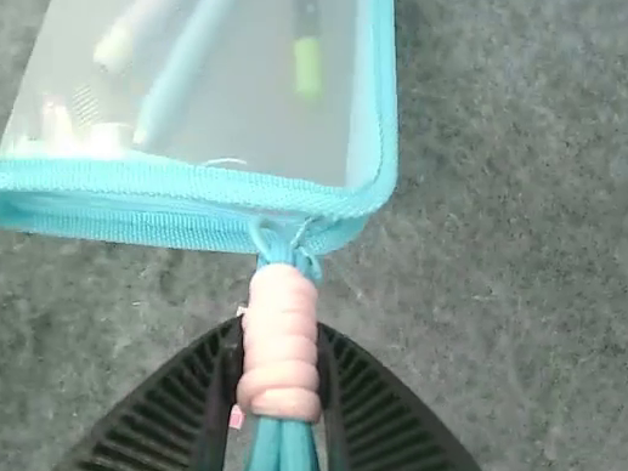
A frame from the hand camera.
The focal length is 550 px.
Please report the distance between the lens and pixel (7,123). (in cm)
28.3

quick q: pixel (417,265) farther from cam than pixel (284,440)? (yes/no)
yes

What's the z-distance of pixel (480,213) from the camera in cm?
29.7

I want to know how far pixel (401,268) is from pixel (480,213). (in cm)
5.3

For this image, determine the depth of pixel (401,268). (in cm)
29.2

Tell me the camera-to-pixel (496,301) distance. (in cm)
29.5

